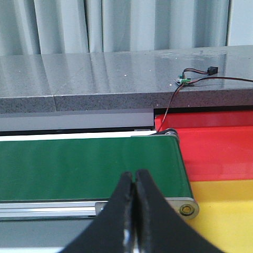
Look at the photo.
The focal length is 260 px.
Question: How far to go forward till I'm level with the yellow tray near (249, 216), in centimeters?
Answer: Something like 18.2 cm.

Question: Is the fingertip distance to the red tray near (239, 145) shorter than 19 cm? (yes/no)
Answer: no

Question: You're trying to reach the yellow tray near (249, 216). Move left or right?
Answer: Easy: right.

